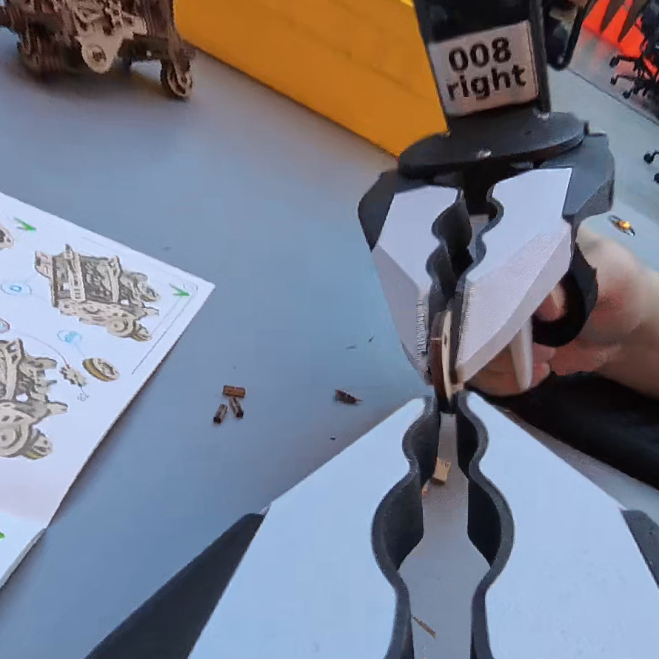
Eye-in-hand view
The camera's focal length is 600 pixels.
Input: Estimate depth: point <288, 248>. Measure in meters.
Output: Close to 0.369 m.
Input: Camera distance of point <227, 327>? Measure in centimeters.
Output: The depth is 30.0 cm.
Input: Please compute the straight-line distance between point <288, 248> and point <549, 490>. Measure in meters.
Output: Just about 0.291 m.
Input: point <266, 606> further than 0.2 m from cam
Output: no
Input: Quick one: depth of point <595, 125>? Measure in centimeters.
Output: Somewhere near 433.8 cm.
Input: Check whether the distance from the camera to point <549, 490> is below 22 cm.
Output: yes
